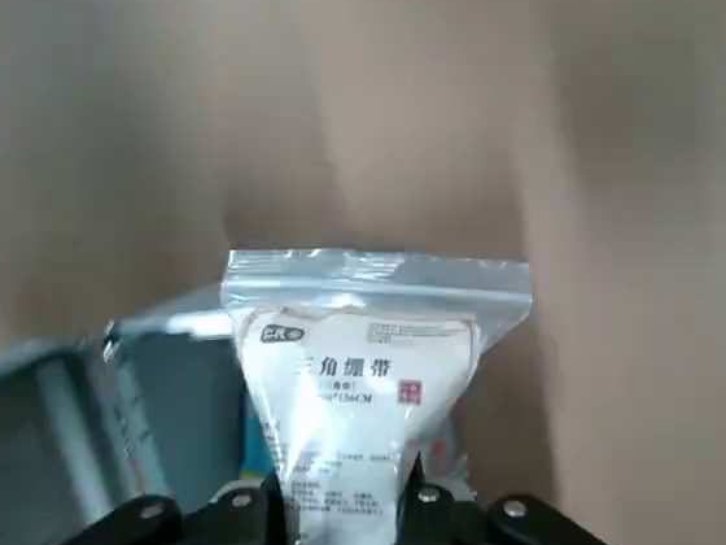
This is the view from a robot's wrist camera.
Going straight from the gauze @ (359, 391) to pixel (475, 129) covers 23.4 cm.
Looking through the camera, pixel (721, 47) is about 25.4 cm away.
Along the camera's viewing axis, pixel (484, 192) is 31.0 cm out.
